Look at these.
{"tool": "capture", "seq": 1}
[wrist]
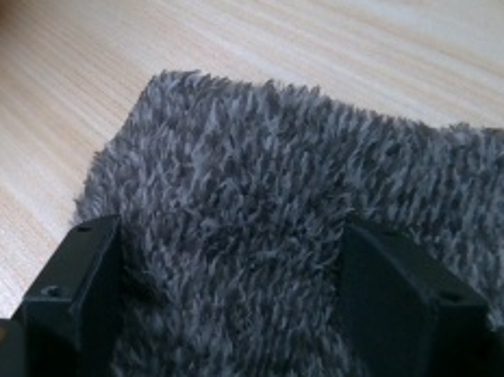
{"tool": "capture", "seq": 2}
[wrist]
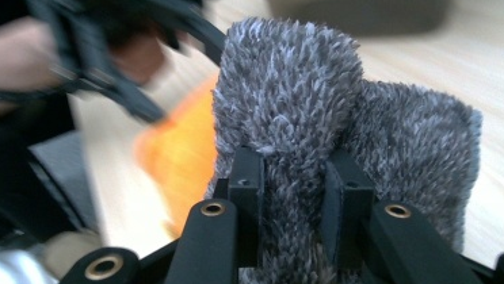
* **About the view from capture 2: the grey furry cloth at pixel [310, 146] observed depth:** 3.3 inches
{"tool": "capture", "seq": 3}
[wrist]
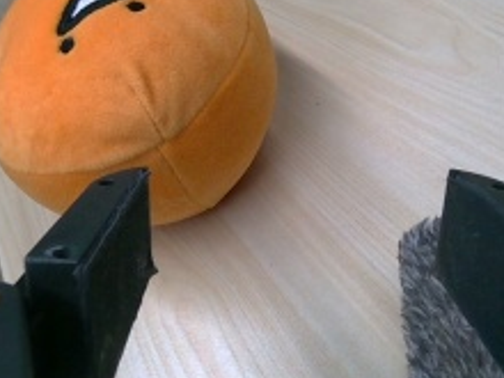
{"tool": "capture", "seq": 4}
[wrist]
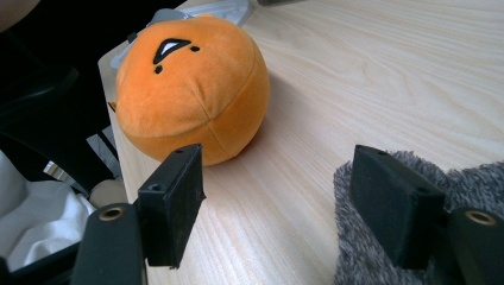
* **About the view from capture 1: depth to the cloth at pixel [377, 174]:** 3.8 inches
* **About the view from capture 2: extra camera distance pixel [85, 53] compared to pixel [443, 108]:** 3.5 inches
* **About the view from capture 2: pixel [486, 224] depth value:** 7.0 inches
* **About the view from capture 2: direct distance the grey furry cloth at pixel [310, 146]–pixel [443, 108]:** 1.8 inches
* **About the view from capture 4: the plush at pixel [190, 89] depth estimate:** 6.2 inches
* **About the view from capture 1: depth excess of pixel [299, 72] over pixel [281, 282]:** 2.4 inches
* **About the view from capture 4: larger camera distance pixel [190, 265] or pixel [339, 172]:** pixel [190, 265]
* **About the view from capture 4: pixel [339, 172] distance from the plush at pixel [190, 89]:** 4.0 inches
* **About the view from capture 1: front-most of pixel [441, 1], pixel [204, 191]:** pixel [204, 191]
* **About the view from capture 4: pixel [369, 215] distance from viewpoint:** 3.3 inches
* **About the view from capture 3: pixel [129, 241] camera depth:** 3.5 inches
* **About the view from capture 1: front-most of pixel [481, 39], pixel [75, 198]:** pixel [75, 198]
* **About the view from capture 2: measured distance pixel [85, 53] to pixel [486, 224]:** 10.6 inches
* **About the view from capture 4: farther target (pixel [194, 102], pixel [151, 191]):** pixel [194, 102]
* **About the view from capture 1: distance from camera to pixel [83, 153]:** 5.4 inches
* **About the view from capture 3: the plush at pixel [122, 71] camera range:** 6.2 inches
